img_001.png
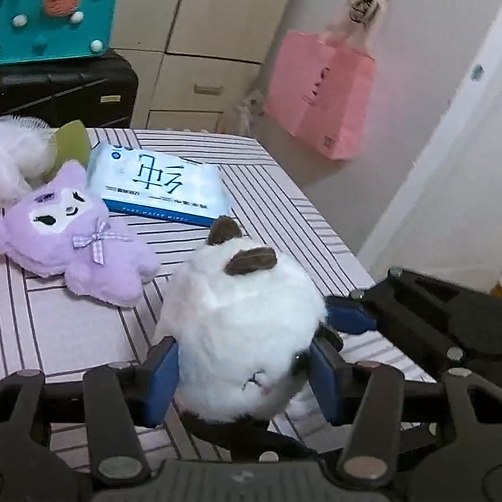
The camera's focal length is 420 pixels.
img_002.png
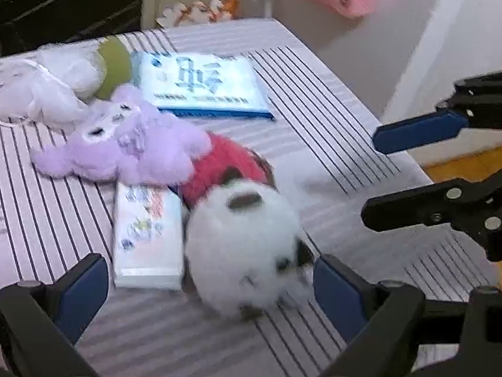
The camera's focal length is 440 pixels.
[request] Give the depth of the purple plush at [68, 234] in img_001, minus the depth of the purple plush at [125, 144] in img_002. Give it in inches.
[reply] -2.3 inches
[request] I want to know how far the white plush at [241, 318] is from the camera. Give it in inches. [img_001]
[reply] around 5.7 inches
